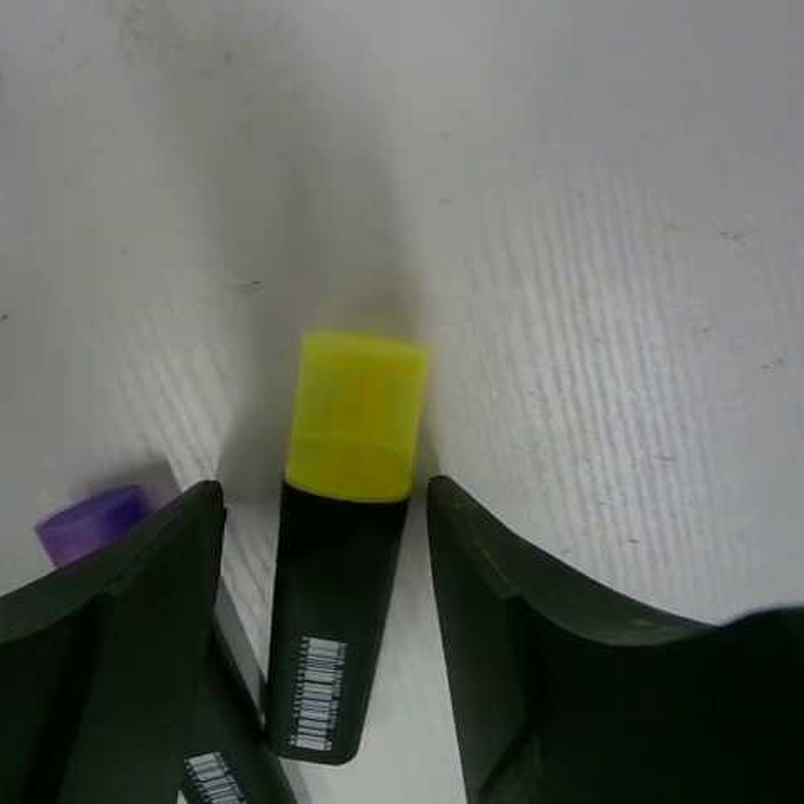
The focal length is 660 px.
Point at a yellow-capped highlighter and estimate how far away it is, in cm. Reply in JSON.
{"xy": [357, 409], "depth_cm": 13.1}
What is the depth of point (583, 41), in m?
0.12
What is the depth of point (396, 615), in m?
0.16
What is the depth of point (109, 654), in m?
0.08
